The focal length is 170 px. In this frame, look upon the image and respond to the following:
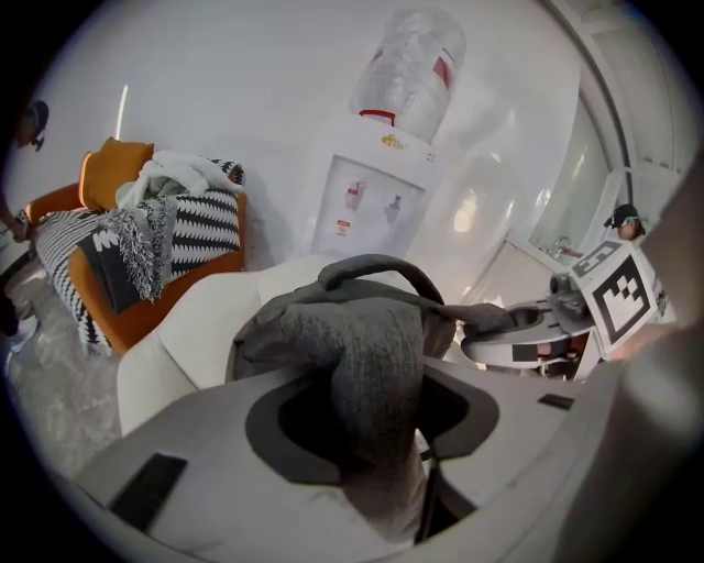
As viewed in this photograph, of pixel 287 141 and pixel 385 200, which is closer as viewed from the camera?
pixel 385 200

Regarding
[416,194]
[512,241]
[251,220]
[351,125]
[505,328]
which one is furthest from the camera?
[512,241]

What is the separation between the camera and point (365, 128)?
28.2 cm

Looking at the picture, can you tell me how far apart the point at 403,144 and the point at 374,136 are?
0.216 feet

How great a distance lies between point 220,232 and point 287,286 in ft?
1.127

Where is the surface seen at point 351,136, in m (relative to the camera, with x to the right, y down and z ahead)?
(-0.017, -0.302, 0.292)

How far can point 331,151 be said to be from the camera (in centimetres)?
30.8

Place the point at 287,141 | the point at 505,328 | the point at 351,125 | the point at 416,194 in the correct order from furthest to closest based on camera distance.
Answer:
the point at 287,141 → the point at 416,194 → the point at 351,125 → the point at 505,328

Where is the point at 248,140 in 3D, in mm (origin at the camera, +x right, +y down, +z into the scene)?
(-440, -544, 468)

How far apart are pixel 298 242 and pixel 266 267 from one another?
226 millimetres

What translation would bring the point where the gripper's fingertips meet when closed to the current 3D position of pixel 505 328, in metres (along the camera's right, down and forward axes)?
(0.136, -0.003, 0.019)

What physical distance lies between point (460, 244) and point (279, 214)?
2.908 ft

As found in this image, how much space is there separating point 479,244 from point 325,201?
2.798ft

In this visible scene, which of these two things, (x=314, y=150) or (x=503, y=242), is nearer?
(x=314, y=150)

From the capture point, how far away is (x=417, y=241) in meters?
0.762

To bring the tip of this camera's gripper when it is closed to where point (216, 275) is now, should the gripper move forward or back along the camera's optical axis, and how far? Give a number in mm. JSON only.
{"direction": "forward", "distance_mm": 180}

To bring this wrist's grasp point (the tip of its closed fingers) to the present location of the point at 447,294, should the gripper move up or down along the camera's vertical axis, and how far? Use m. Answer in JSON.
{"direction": "down", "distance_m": 0.051}

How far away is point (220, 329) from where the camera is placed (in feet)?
0.838

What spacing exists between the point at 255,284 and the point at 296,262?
0.340 ft

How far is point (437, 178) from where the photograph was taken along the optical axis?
1.150 ft

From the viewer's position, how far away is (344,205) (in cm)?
39.0

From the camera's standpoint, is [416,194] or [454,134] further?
[454,134]

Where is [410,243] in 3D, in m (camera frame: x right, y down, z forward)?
(0.145, -0.095, 0.448)

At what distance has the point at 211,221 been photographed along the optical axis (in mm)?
383

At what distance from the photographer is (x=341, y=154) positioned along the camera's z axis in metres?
0.313

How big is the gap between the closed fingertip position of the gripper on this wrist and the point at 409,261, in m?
0.763

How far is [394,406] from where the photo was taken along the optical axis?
72 millimetres
